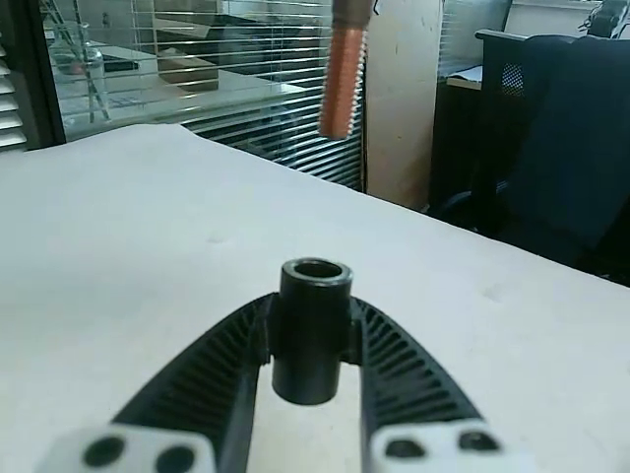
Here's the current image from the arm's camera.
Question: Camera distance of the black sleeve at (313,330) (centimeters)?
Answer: 11.9 cm, roughly.

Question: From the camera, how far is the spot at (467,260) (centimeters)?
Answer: Roughly 41.9 cm.

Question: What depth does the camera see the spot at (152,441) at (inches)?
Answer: I'd say 3.0 in.

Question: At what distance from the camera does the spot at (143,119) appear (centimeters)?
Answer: The spot at (143,119) sits about 94.8 cm away.

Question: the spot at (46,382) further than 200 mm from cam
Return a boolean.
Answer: true

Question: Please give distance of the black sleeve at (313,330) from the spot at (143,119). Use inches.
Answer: Approximately 37.6 in.

